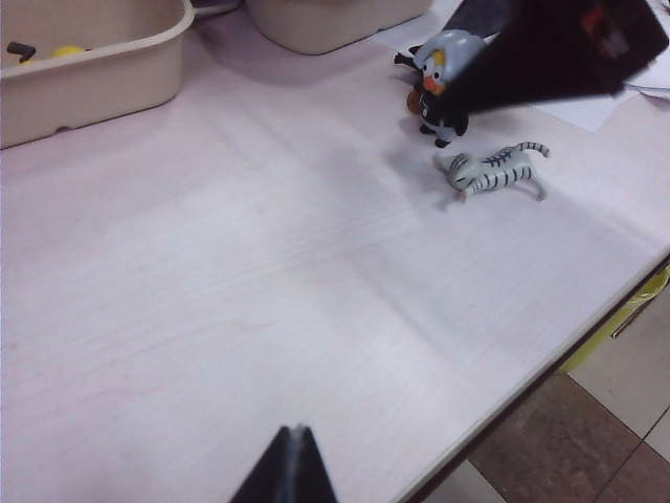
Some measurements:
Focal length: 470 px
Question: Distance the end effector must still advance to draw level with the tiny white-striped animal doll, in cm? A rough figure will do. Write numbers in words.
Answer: seventeen centimetres

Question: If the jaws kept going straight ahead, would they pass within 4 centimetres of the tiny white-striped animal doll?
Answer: no

